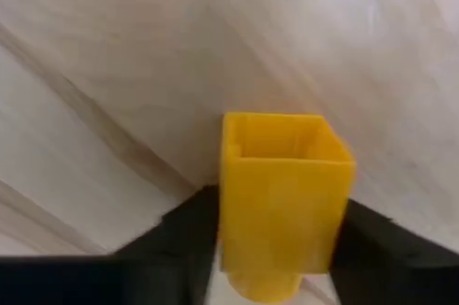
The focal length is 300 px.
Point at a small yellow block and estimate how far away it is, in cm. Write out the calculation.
Location: (281, 190)
Endpoints: (219, 206), (345, 210)
Size in pixels = √((345 - 219)² + (210 - 206)²) = 126 px
Actual size ≈ 3.1 cm
Distance from the camera = focal length × actual size / size in pixels = 300 × 3.1 / 126 = 7.4 cm
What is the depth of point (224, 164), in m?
0.071
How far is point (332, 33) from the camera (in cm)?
8.6
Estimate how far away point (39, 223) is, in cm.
10.4
